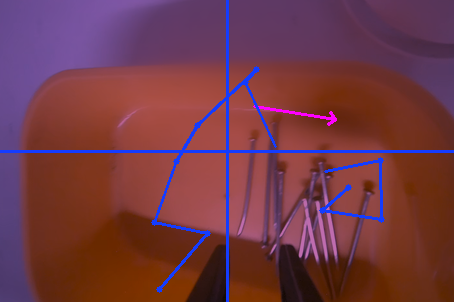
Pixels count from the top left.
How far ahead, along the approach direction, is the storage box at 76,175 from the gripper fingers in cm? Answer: 7.3 cm
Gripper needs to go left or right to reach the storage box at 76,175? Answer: Left
